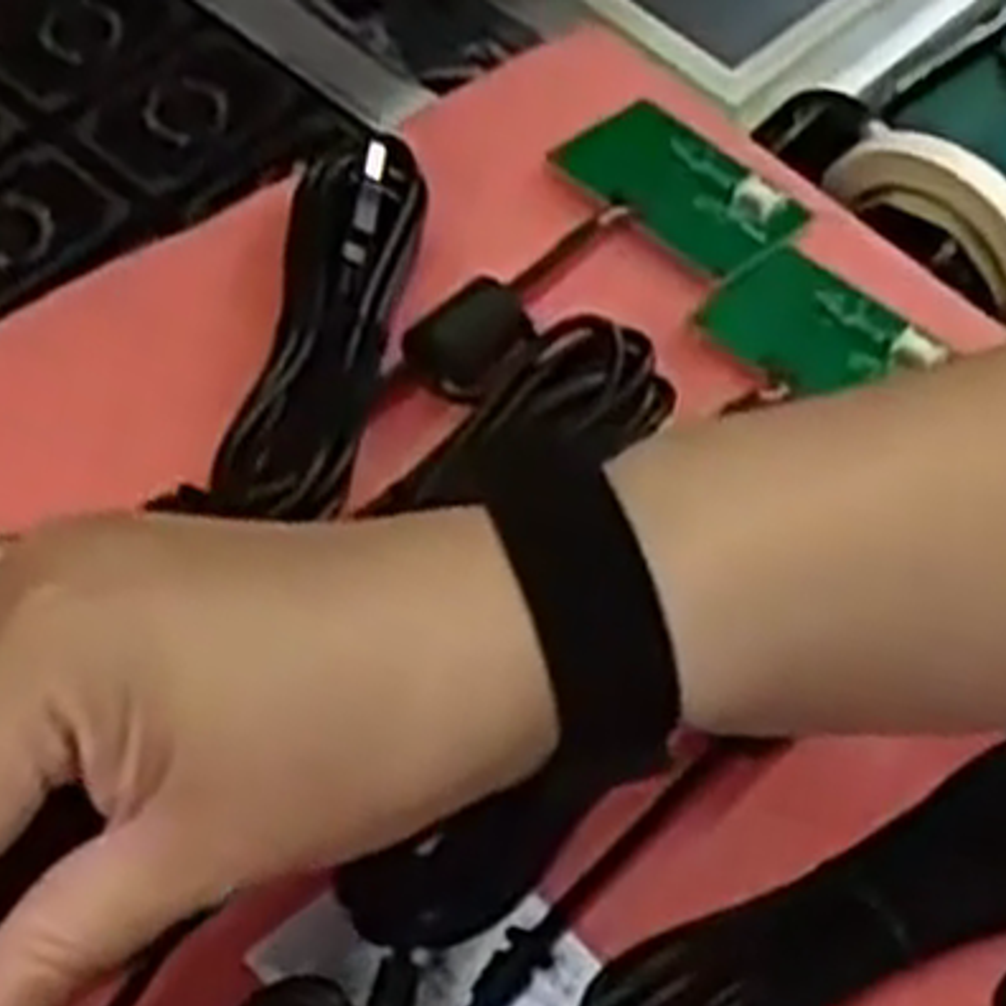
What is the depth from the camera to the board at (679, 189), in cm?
59.3
